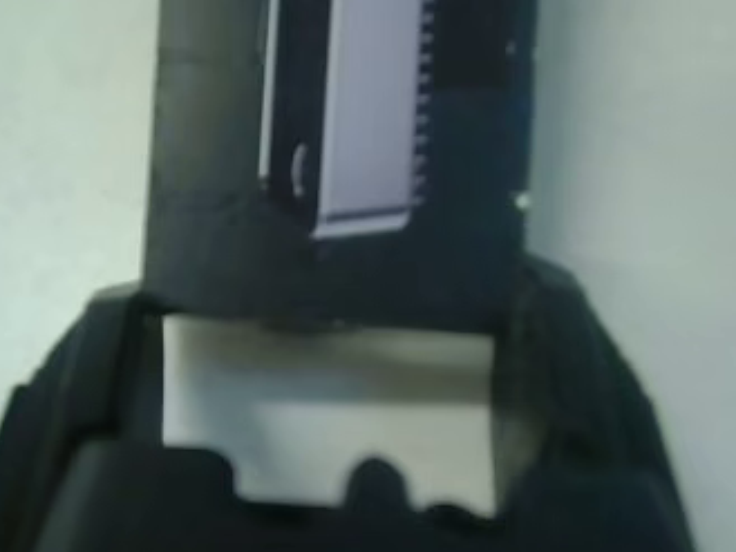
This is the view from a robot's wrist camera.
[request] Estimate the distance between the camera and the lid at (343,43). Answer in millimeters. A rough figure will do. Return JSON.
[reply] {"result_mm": 100}
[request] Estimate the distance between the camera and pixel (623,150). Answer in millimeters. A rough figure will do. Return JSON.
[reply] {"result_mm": 123}
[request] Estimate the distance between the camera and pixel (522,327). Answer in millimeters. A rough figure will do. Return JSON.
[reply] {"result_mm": 89}
